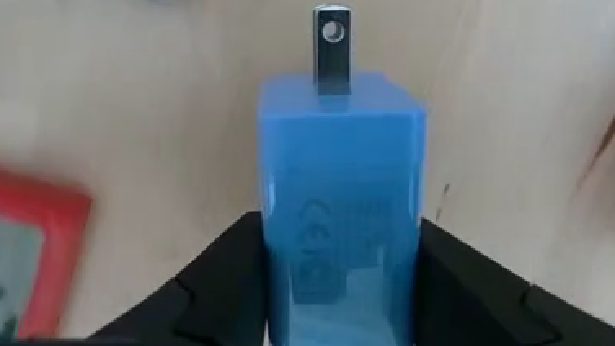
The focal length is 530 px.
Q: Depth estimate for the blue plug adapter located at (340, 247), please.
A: 8.9cm
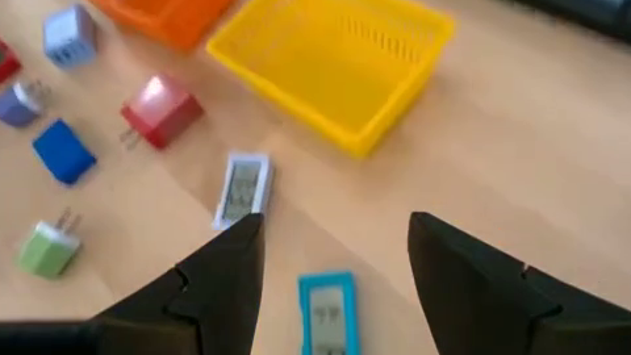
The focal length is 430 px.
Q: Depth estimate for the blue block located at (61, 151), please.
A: 36.6cm
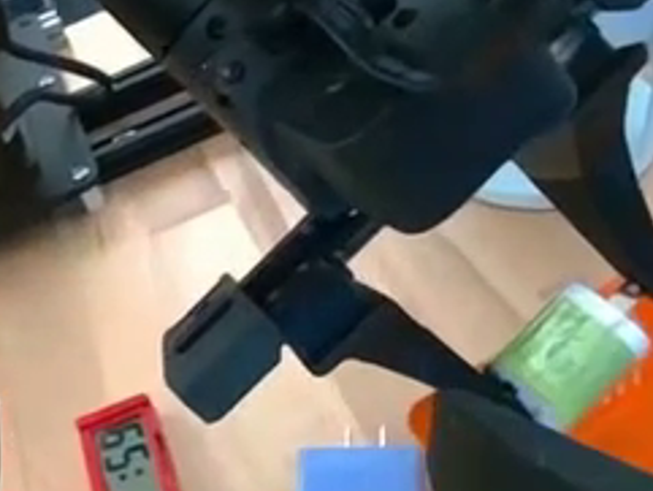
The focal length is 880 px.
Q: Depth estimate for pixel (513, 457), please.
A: 9.1cm
